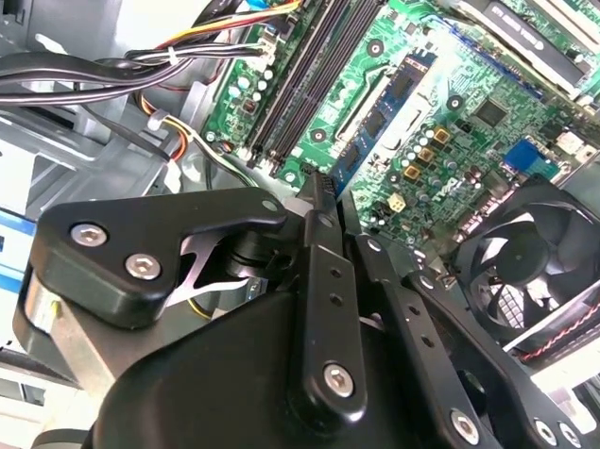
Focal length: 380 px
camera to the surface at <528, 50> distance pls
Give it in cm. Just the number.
19.4
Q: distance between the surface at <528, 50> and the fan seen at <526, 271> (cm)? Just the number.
13.0
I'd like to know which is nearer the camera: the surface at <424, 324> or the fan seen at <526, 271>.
surface at <424, 324>
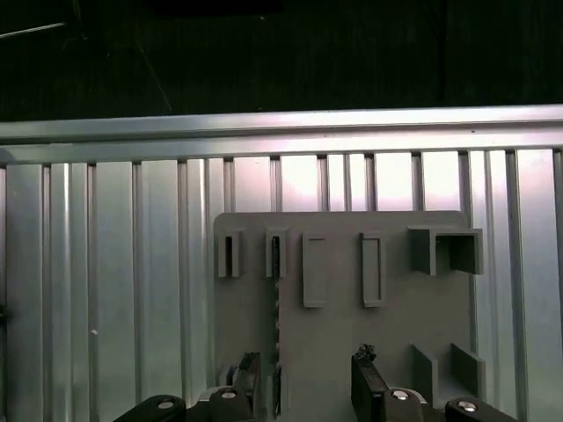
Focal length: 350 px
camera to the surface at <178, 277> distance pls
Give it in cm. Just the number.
29.4
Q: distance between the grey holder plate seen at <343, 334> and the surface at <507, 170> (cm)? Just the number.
19.6
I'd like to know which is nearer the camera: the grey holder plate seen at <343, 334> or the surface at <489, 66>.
grey holder plate seen at <343, 334>
